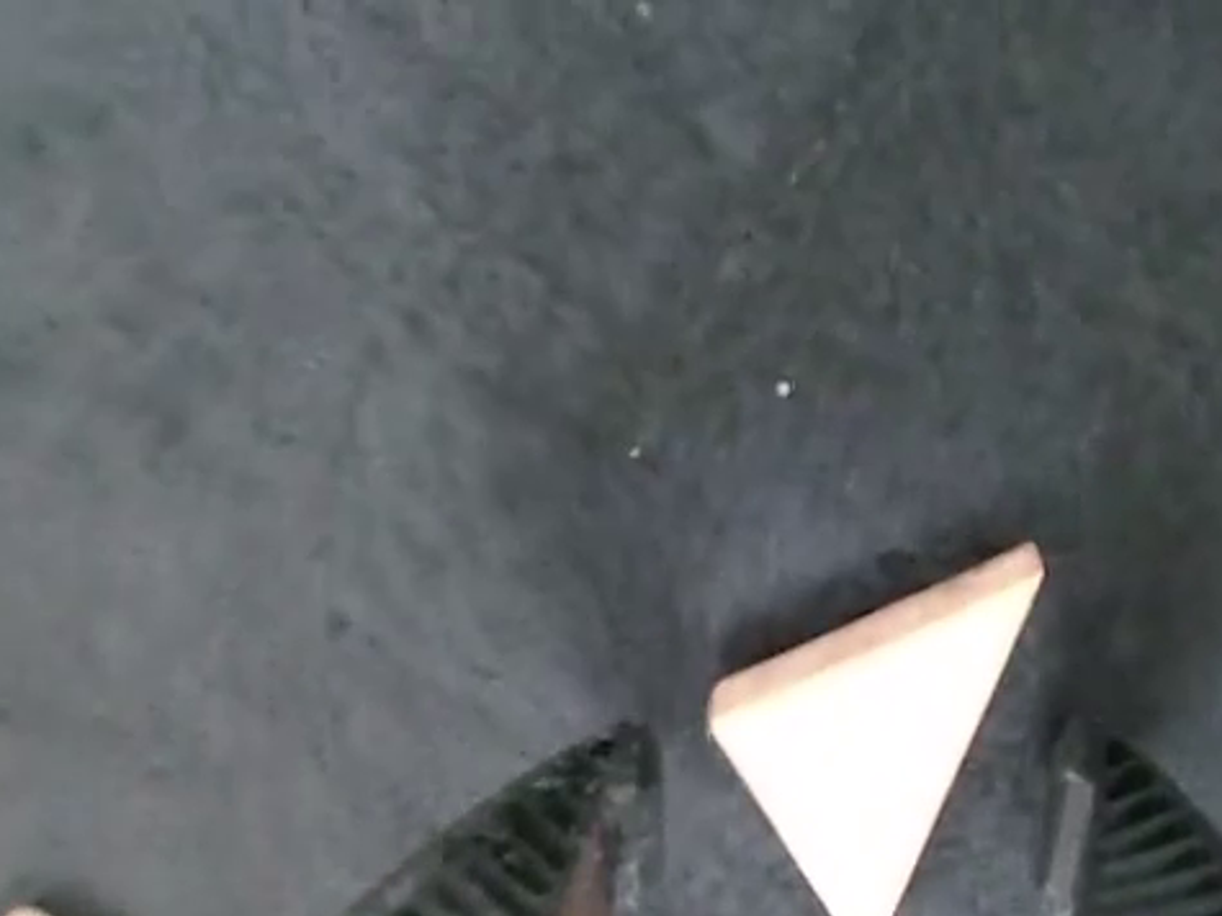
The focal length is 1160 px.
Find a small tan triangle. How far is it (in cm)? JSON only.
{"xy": [845, 732], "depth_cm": 11.4}
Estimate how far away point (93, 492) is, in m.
0.117
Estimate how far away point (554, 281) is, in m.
0.103
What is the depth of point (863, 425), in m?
0.107
